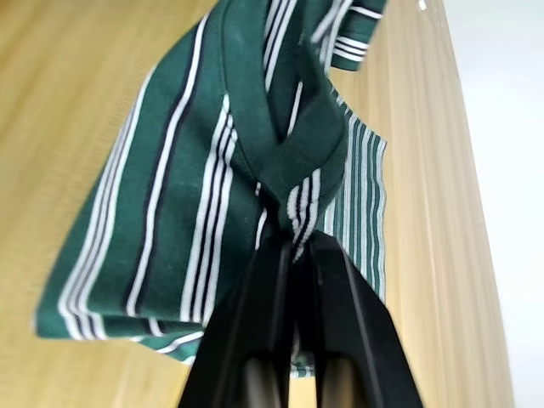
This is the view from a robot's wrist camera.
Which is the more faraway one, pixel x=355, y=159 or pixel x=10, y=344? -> Pixel x=355, y=159 is more distant.
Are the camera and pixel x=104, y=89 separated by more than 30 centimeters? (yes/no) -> No.
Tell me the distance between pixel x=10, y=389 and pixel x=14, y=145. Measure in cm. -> Around 10.9 centimeters.
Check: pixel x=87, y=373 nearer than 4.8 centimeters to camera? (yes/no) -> No.
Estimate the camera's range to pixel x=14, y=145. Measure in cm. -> 12.1 centimeters.
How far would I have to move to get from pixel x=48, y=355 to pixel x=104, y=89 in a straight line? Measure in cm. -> My estimate is 14.1 centimeters.
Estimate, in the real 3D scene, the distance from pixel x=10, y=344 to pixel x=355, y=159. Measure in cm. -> I'd say 29.6 centimeters.
